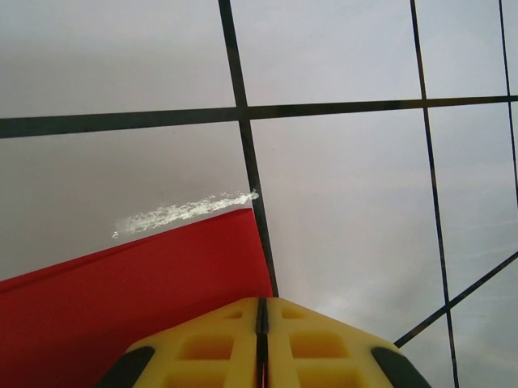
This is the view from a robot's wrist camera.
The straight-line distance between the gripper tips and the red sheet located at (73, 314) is five centimetres.
